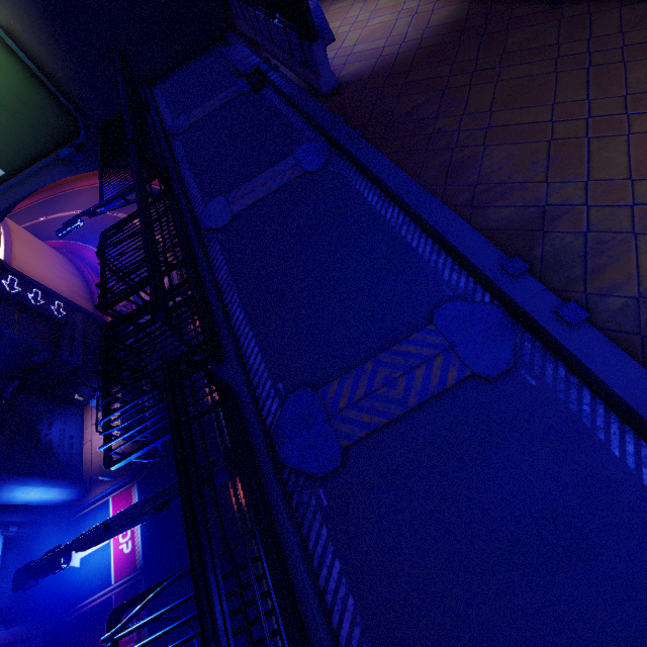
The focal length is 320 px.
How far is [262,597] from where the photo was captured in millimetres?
3416

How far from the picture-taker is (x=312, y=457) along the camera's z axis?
3.68 m

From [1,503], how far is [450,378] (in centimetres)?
2359

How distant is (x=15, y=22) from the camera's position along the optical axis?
10102mm

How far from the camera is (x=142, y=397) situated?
17.0 ft

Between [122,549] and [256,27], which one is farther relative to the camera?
[122,549]

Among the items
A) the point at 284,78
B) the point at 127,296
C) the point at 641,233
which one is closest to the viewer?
the point at 641,233

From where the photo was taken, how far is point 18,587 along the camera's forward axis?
395 cm

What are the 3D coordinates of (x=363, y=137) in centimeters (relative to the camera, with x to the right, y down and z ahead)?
(77, -358, 623)

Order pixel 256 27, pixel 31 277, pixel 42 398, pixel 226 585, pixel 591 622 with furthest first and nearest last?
pixel 31 277 → pixel 42 398 → pixel 226 585 → pixel 256 27 → pixel 591 622

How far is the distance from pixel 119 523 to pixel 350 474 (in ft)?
9.60

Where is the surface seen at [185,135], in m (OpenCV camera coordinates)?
(-3.89, -5.29, 9.12)

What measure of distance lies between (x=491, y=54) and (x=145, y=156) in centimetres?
724

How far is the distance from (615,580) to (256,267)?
17.9 ft

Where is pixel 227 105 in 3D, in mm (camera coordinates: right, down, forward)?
(-2725, -6214, 9227)

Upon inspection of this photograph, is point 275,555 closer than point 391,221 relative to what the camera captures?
Yes

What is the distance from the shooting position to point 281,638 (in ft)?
8.52

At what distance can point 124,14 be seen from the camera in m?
10.9

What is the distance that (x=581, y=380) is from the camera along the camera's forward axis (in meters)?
3.25

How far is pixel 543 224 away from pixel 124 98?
958 centimetres

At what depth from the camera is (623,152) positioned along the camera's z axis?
14.0 feet

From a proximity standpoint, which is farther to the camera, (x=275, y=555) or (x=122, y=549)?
(x=122, y=549)

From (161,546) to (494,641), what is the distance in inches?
768
